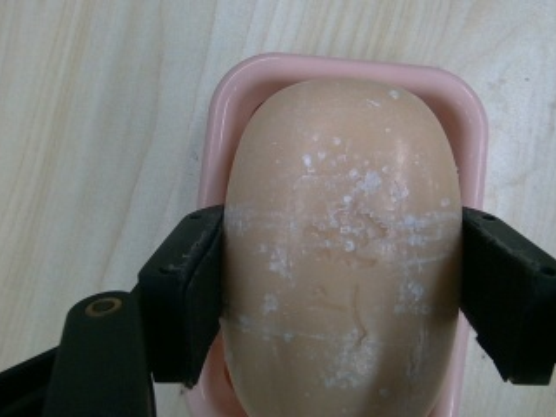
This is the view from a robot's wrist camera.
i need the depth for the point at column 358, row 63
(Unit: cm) 11.5 centimetres from the camera.
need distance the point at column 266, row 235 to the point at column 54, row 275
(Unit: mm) About 122 millimetres apart.
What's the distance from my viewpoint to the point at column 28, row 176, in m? The camera is 0.159 metres from the point at column 28, row 176.
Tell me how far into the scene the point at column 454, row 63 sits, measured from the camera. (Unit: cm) The camera is 14.0 centimetres from the point at column 454, row 63.
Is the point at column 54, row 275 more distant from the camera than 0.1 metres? Yes.
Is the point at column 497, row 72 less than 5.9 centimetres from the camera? No.
